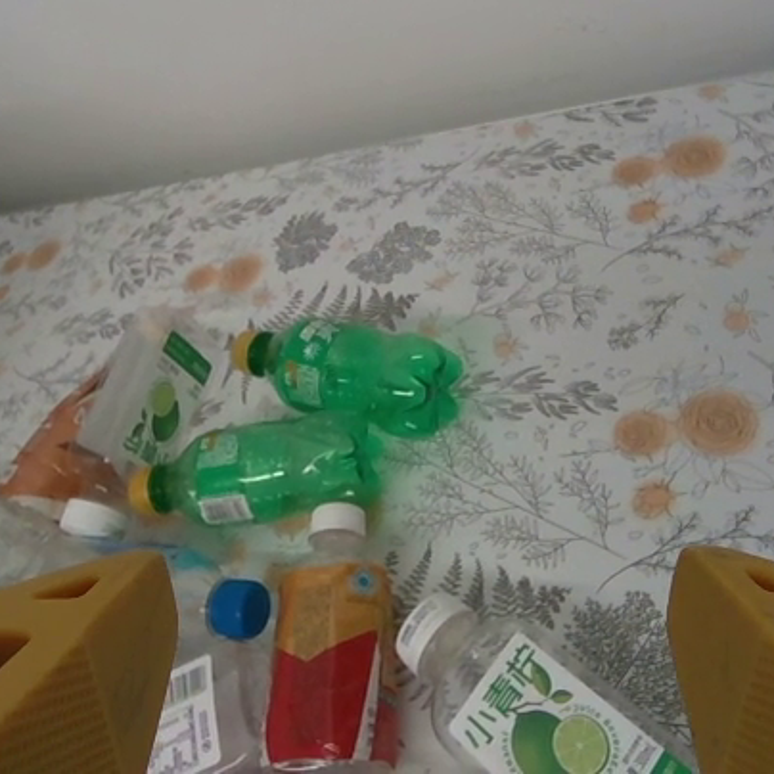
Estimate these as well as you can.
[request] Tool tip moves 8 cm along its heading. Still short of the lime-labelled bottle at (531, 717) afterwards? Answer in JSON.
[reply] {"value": true}
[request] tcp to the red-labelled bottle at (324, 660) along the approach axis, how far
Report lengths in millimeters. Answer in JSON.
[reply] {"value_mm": 172}
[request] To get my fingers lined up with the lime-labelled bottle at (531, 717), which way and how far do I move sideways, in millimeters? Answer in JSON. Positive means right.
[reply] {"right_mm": 48}
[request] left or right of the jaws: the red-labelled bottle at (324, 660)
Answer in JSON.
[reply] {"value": "left"}
